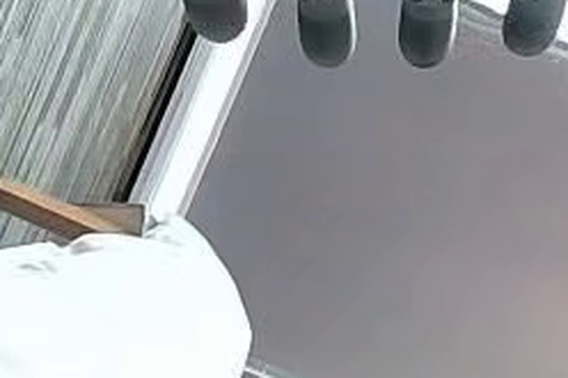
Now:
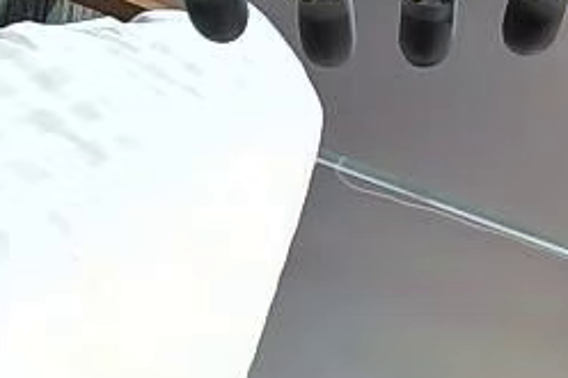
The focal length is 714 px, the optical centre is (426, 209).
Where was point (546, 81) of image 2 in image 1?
[473, 304]
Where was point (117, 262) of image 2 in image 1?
out of view
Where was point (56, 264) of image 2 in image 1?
out of view
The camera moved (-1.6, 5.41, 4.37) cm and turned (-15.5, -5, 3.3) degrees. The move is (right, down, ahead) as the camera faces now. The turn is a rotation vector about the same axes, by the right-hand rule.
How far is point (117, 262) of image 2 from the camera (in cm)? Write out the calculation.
In image 1: out of view, so can't triangulate
Estimated depth ≈ 46.3 cm
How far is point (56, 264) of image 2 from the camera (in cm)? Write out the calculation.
In image 1: out of view, so can't triangulate
Estimated depth ≈ 40.8 cm
